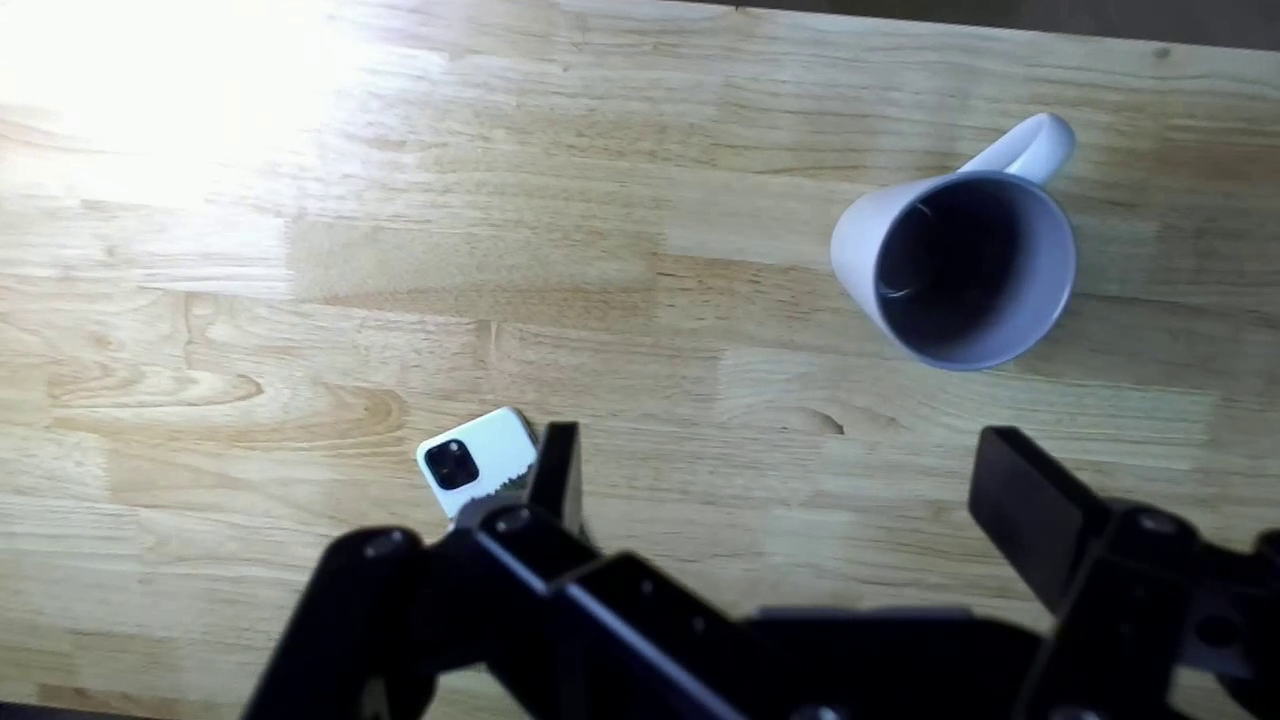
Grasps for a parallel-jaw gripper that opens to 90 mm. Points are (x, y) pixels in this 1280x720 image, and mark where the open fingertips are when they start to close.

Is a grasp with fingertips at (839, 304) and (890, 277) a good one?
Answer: Yes

